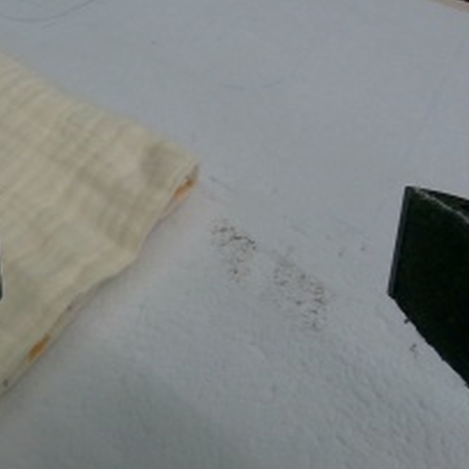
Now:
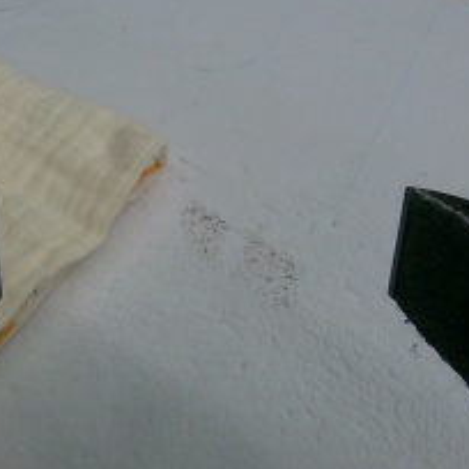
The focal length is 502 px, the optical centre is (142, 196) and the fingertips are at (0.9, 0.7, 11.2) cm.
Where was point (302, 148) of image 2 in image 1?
[331, 170]
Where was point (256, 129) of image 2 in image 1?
[285, 150]
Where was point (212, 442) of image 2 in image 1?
[242, 466]
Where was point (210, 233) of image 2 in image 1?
[240, 253]
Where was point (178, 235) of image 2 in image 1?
[208, 255]
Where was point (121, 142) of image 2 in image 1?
[154, 159]
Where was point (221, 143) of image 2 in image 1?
[251, 163]
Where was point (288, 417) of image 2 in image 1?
[318, 444]
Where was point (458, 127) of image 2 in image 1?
out of view
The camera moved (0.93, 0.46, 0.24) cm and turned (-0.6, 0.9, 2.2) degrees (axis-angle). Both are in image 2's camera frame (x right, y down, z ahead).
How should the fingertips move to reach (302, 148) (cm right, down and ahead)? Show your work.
In image 1: (331, 170)
Lens distortion: small
With the camera's turn undone = (331, 170) rotated by (0.6, -0.9, -2.2) degrees = (321, 158)
Disparity in x = 321 - 302 = 19 px
Pixels from centre = 321 - 142 = 179 px
Depth = (focal length * move right - pixels from centre * move ahead) / disparity = (502 * 0.93 - 179 * 0.24) / 19 = (466.86 - 42.96) / 19 = 423.9 / 19 = 22.3 cm
Right of the camera = (x - centre x) * depth / focal length = (302 - 142) * 22.3 / 502 = 7.1 cm
Down from the camera = (y - centre y) * depth / focal length = (148 - 196) * 22.3 / 502 = -2.1 cm
From the fingertips = (right, down, depth) - fingertips = (7.1, -2.1, 22.3) - (0.9, 0.7, 11.2) = (6.2, -2.8, 11.1) cm
Between the fingers? no
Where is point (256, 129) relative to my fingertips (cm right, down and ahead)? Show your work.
In image 1: (285, 150)
Lens distortion: small
With the camera's turn undone = (285, 150) rotated by (0.6, -0.9, -2.2) degrees = (275, 140)
Disparity in x = 275 - 256 = 19 px
Pixels from centre = 275 - 142 = 133 px
Depth = (focal length * move right - pixels from centre * move ahead) / disparity = (502 * 0.93 - 133 * 0.24) / 19 = (466.86 - 31.92) / 19 = 434.94 / 19 = 22.9 cm
Right of the camera = (x - centre x) * depth / focal length = (256 - 142) * 22.9 / 502 = 5.2 cm
Down from the camera = (y - centre y) * depth / focal length = (129 - 196) * 22.9 / 502 = -3.1 cm
From the fingertips = (right, down, depth) - fingertips = (5.2, -3.1, 22.9) - (0.9, 0.7, 11.2) = (4.3, -3.8, 11.7) cm
Between the fingers? no
